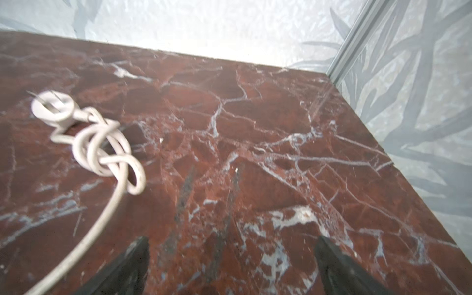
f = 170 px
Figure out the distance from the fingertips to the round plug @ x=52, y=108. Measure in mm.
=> About 231 millimeters
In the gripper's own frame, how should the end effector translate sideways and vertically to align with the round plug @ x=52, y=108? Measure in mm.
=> Left by 192 millimeters, up by 43 millimeters
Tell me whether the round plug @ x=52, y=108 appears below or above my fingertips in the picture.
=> Above
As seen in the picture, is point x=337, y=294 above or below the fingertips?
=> Below
